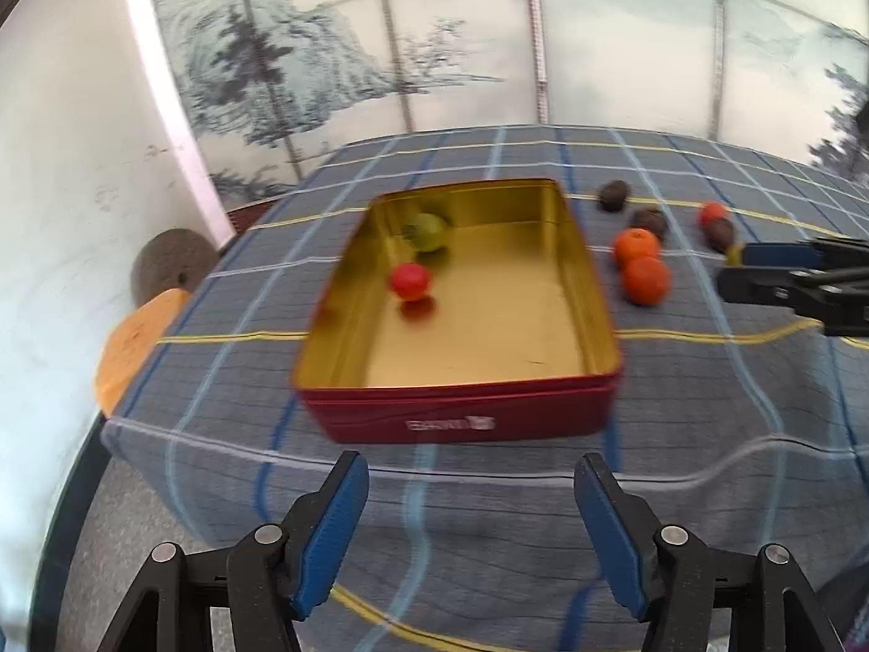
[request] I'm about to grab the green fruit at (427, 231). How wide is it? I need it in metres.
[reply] 0.038 m
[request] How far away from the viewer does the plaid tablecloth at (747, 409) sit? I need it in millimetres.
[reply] 195 mm
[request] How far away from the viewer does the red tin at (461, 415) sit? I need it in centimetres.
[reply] 18.9 cm
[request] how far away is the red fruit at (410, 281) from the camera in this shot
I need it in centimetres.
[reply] 28.3 cm
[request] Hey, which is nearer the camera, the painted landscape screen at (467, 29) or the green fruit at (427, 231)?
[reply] the green fruit
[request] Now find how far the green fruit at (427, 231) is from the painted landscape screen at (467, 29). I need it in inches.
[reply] 35.7 in
